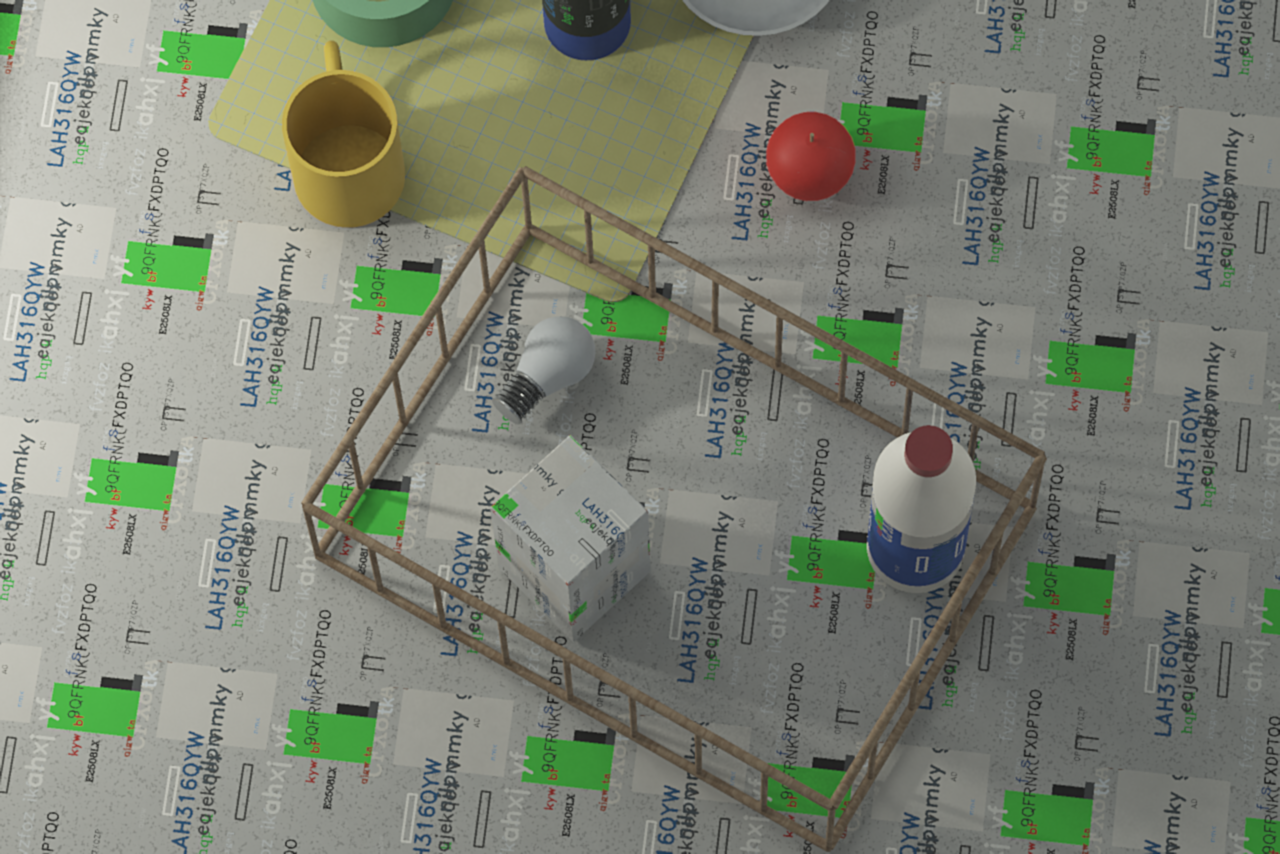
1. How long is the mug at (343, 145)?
12 cm
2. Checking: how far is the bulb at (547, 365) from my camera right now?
317 cm
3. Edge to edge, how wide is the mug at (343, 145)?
8 cm
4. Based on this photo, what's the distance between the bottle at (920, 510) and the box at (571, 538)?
22 cm
